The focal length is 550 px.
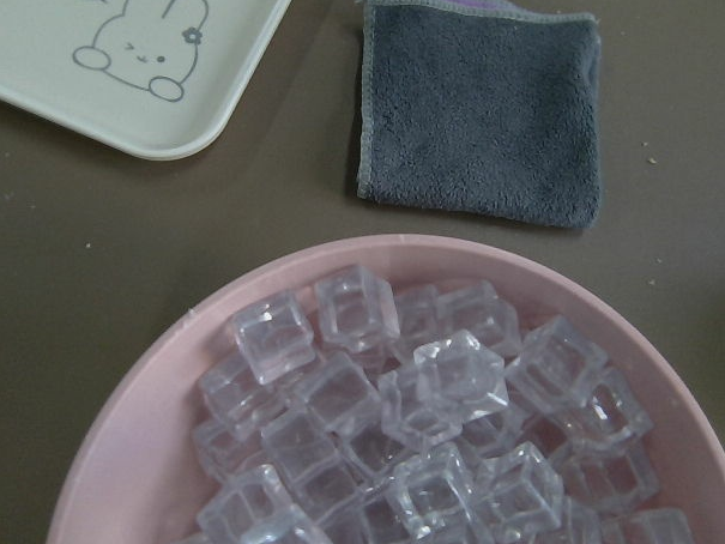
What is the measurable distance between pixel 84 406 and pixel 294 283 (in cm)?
13.4

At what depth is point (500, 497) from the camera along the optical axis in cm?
18.3

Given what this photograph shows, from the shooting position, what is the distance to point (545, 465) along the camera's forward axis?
0.186 m

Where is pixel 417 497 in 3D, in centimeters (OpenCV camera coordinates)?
(1.9, 7.7, 19.0)

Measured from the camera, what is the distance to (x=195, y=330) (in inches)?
6.54

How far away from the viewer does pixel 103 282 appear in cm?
26.0

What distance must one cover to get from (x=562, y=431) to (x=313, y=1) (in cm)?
25.2

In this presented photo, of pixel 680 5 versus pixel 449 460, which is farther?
pixel 680 5

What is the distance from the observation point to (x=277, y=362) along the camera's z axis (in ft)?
0.615

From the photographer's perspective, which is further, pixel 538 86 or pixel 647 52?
pixel 647 52

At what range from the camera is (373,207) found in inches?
11.01

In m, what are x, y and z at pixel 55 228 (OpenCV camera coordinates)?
(-0.146, -0.021, 0.264)

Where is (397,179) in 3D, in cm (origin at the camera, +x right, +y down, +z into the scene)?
(1.7, -4.5, 27.0)

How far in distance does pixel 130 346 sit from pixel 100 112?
119 millimetres

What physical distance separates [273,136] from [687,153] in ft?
0.738

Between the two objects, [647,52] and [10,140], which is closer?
[10,140]

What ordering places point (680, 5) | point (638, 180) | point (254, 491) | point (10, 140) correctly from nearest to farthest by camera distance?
1. point (254, 491)
2. point (10, 140)
3. point (638, 180)
4. point (680, 5)

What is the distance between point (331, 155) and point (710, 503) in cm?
21.3

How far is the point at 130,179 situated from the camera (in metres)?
0.272

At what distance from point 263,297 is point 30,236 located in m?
0.153

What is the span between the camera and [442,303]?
198 millimetres

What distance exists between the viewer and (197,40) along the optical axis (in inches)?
11.43

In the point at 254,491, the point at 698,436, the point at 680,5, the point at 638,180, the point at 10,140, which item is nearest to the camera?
the point at 698,436
